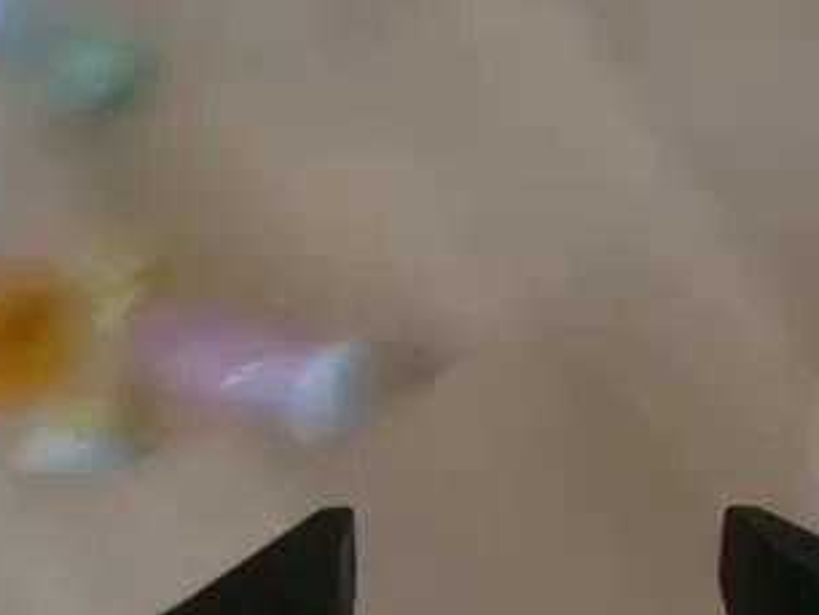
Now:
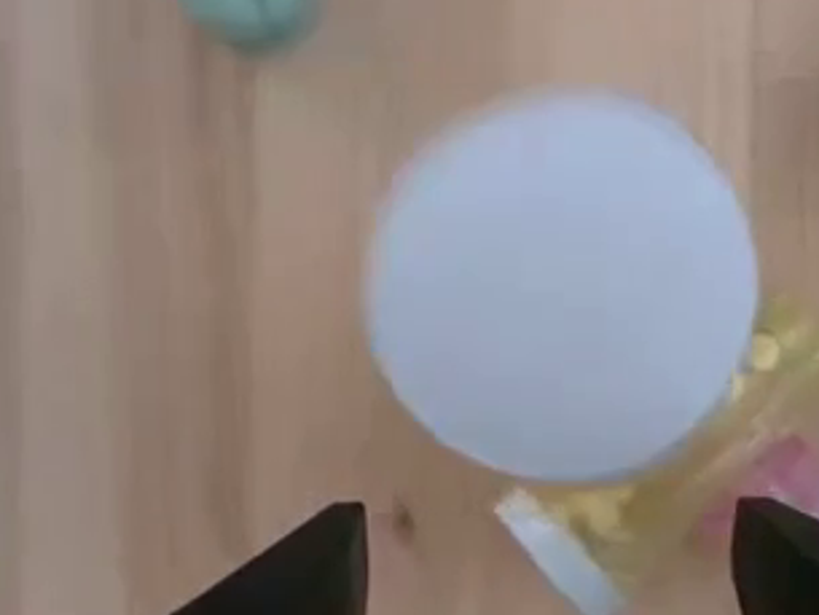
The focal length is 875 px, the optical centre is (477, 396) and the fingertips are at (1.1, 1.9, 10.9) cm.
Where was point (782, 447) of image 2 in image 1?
[153, 306]
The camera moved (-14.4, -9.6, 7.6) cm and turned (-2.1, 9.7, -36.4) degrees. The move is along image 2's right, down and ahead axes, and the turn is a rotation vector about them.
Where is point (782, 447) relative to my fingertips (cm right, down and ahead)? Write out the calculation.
Same point in image 1: (153, 306)
Lens distortion: small
With the camera's turn undone = (153, 306) rotated by (2.1, -9.7, 36.4) degrees = (119, 31)
Parallax in x = 119 - 782 = -663 px
Pixels from centre = 119 - 477 = -358 px
Depth = (focal length * move right - pixels from centre * move ahead) / parallax = (875 * (-14.4) - (-358) * 7.6) / (-663) = (-12600 - (-2720.8)) / (-663) = -9879.2 / (-663) = 14.9 cm
Right of the camera = (x - centre x) * depth / focal length = (782 - 477) * 14.9 / 875 = 5.2 cm
Down from the camera = (y - centre y) * depth / focal length = (447 - 396) * 14.9 / 875 = 0.9 cm
From the fingertips = (right, down, depth) - fingertips = (5.2, 0.9, 14.9) - (1.1, 1.9, 10.9) = (4.1, -1.0, 4.0) cm
Is that point where the fingertips would close? no
